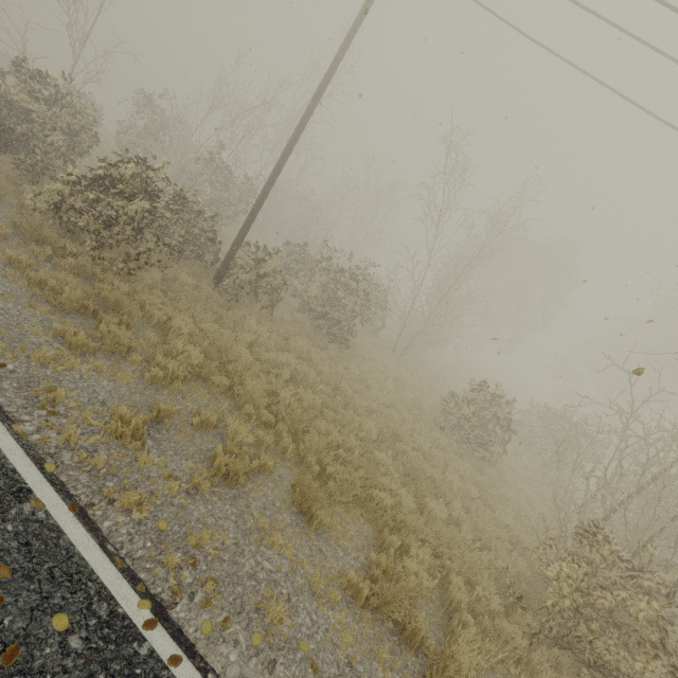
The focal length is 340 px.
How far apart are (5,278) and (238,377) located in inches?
188

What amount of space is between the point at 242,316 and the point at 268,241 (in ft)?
61.3

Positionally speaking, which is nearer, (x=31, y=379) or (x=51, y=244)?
(x=31, y=379)

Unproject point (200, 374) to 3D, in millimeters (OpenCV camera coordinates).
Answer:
(-3095, 795, 7590)

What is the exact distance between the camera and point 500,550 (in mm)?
7906

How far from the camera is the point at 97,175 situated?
8398mm

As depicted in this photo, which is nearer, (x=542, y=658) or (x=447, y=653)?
(x=447, y=653)

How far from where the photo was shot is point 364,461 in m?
7.30

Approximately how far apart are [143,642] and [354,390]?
29.8 feet

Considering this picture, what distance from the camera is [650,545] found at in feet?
19.9

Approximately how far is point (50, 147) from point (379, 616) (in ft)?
49.1

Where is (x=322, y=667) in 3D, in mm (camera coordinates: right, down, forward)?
(-192, 3838, 3955)

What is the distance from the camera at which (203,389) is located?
7121 millimetres

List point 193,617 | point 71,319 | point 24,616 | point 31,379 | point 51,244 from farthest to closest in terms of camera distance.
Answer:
point 51,244
point 71,319
point 31,379
point 193,617
point 24,616

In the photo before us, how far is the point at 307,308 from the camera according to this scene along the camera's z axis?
15766mm

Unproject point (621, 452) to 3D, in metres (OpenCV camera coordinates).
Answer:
(6.98, 2.82, 8.38)

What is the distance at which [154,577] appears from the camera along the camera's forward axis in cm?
371

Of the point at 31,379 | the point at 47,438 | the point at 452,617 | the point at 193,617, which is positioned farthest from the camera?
the point at 452,617

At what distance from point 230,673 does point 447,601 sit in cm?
390

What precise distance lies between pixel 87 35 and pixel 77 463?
20.1 m

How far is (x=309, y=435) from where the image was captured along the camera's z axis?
7465 millimetres

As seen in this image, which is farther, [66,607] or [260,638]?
[260,638]

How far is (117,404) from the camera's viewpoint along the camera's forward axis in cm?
547
